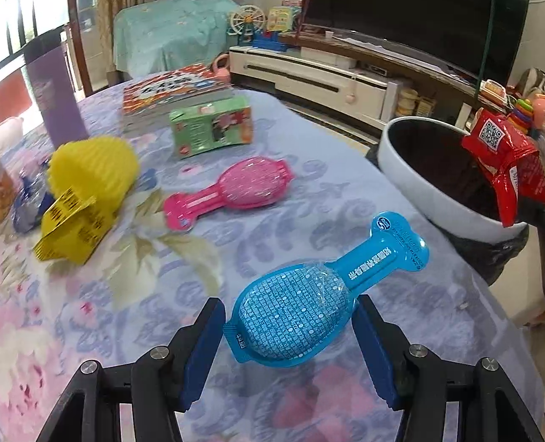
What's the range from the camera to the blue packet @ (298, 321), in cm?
Its depth is about 10.0 cm.

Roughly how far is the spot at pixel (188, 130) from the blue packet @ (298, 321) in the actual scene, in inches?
I get 7.8 in.

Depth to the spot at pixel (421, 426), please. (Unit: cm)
The spot at pixel (421, 426) sits about 4.0 cm away.

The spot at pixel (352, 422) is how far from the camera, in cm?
Depth: 9.9 cm.

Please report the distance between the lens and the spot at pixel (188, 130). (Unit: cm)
The depth is 22.6 cm.

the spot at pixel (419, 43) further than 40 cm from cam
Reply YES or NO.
YES

